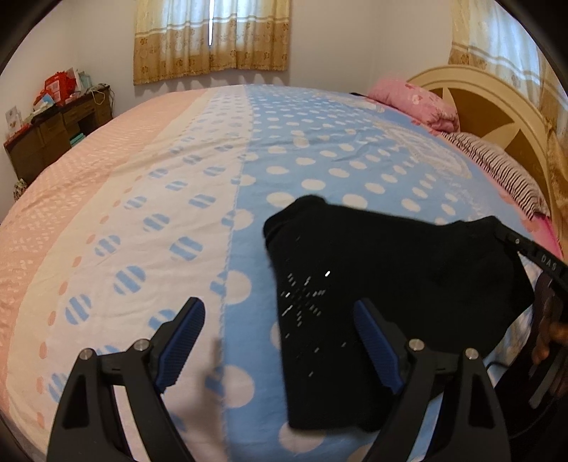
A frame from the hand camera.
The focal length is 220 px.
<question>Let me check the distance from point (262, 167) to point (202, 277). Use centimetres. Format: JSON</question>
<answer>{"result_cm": 19}</answer>
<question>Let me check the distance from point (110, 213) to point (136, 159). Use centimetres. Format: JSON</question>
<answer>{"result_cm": 16}</answer>
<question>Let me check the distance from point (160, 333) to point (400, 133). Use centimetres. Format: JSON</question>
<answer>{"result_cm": 76}</answer>
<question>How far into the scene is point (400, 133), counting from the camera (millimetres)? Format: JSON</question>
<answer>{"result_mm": 554}</answer>
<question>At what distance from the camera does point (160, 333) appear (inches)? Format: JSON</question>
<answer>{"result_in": 3}</answer>
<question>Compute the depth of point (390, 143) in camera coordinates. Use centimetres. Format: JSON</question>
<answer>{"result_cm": 45}</answer>
